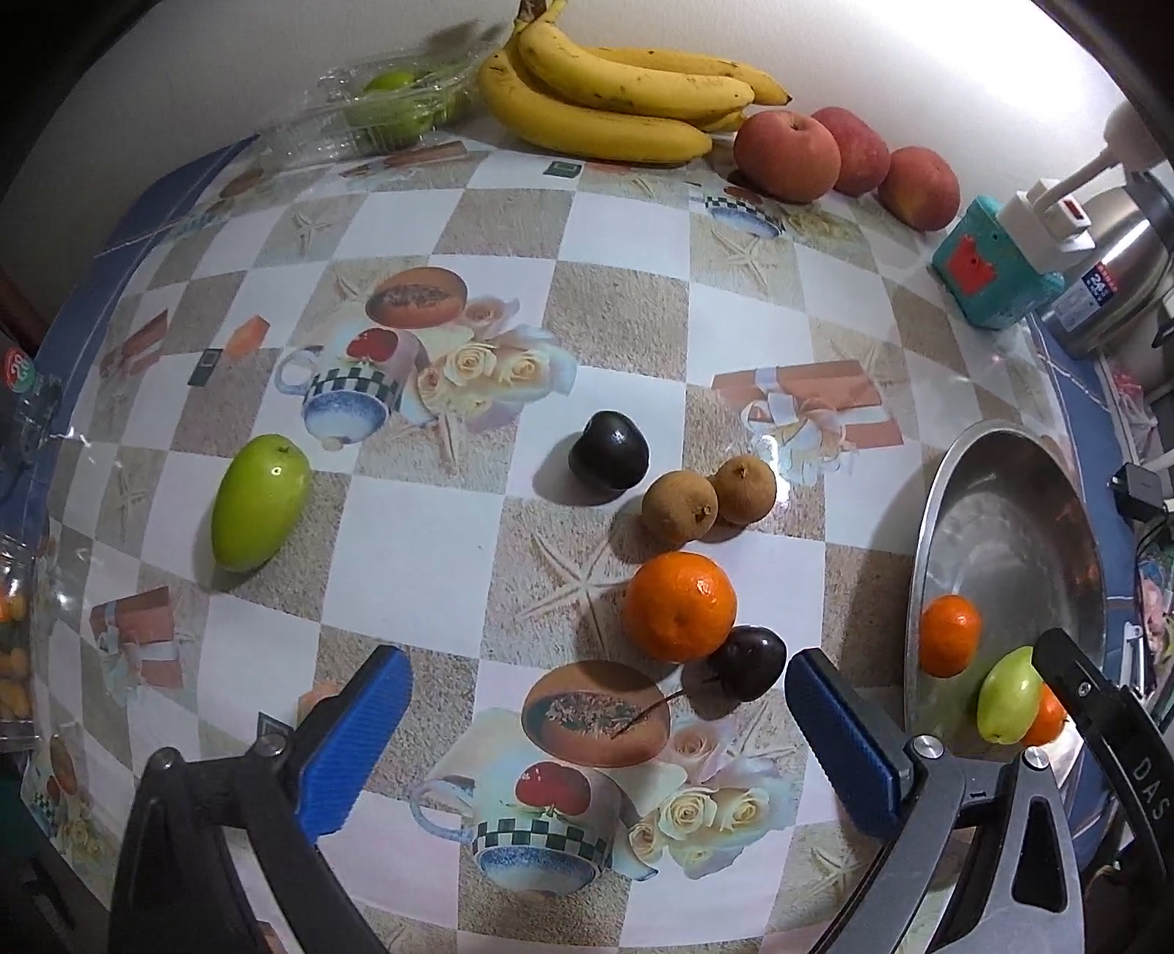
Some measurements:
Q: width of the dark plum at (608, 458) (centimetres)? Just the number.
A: 2.7
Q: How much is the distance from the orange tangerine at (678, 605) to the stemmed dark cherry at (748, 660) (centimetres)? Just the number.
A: 3.5
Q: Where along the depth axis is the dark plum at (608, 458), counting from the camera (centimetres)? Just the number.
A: 15.5
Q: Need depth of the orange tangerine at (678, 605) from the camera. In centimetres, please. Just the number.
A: 13.2
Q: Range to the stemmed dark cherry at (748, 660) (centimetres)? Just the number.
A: 14.0
